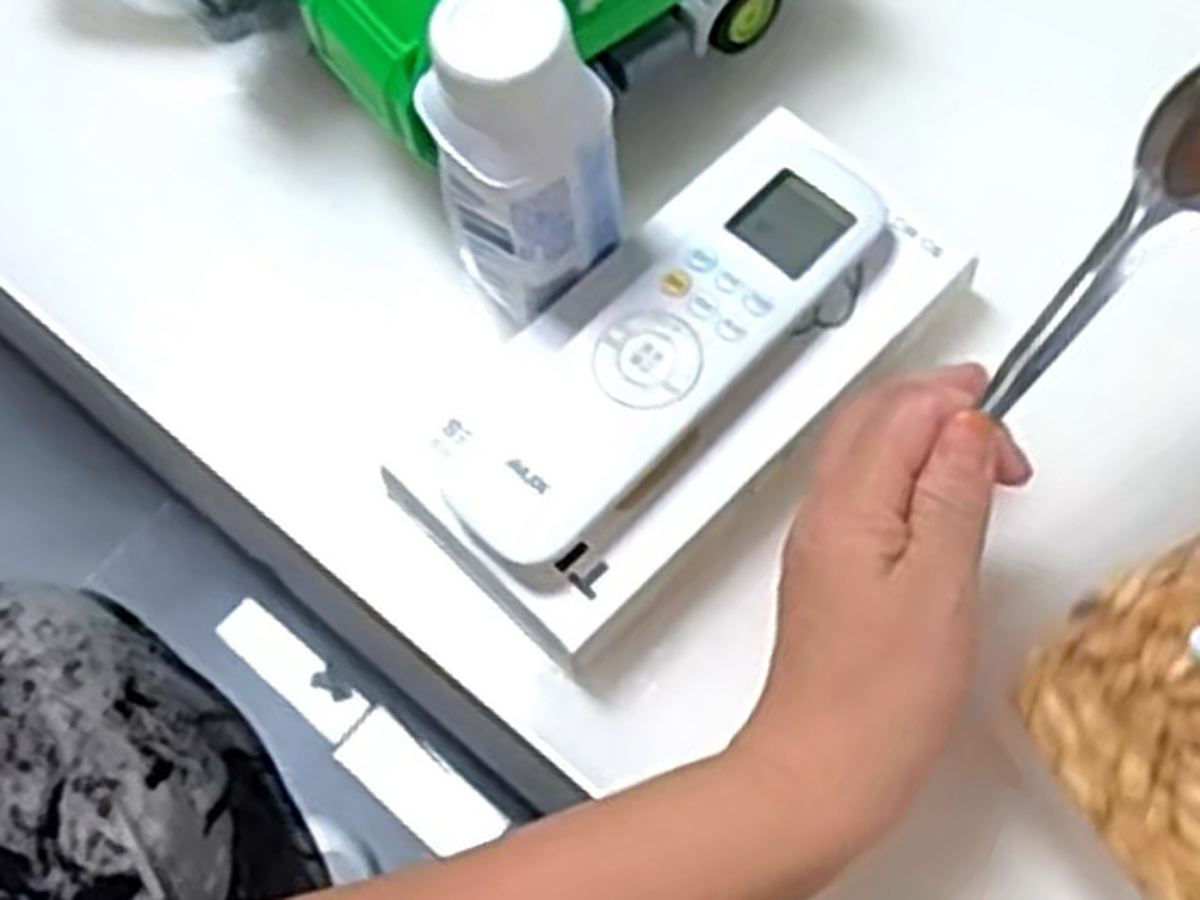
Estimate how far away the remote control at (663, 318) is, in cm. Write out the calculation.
Edges: (460, 524), (858, 172)
Real size across the line of sight ~ 17.1 cm
Size in pixels = sqrt((858 - 460)**2 + (524 - 172)**2) = 531 px
Focal length ~ 1450 px
Distance from the camera = focal length * real size / size in pixels = 1450 * 17.1 / 531 = 46.7 cm
